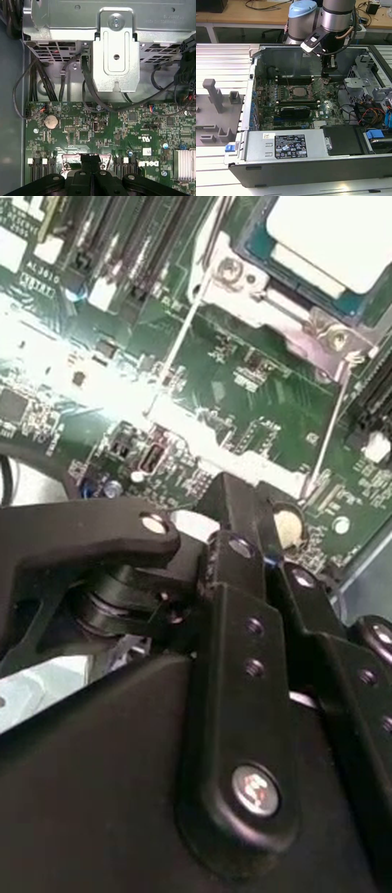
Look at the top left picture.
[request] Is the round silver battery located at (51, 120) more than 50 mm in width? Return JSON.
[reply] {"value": false}
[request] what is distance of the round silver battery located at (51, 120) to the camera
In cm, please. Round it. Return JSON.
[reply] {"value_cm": 24}
